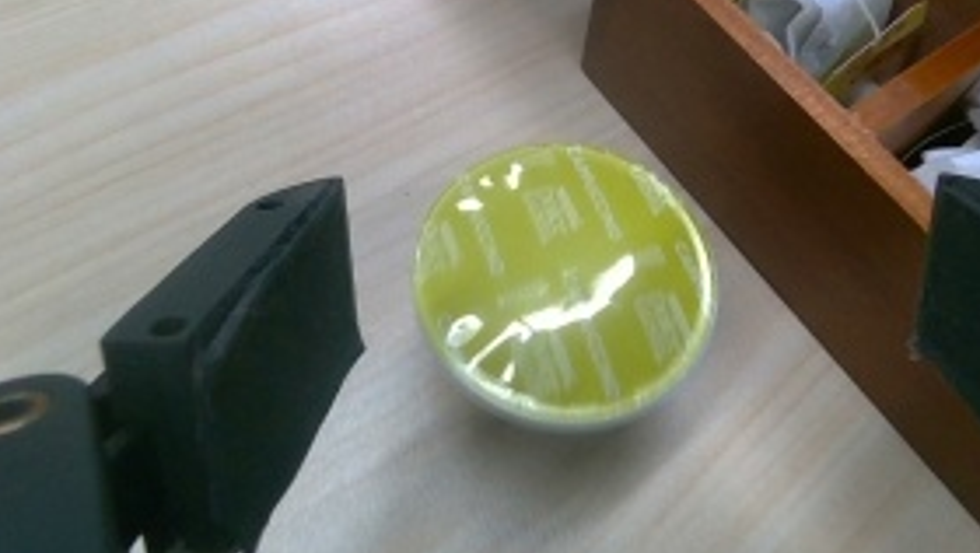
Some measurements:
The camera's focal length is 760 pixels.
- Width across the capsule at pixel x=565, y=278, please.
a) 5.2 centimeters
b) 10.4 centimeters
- a)
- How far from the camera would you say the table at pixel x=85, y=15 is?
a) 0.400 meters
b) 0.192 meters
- b)
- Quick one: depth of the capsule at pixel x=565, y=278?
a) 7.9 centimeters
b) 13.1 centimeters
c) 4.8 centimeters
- b)
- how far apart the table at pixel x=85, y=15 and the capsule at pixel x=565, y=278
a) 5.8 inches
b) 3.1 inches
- a)
